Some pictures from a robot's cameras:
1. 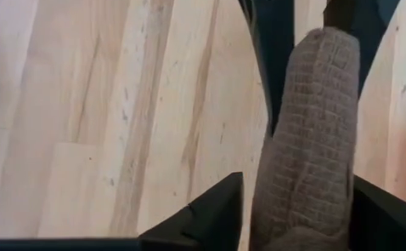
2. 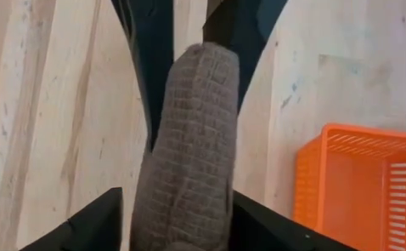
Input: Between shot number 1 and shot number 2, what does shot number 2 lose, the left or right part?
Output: left
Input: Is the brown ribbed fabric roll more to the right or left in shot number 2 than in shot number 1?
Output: left
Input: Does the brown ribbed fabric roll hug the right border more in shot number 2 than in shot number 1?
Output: no
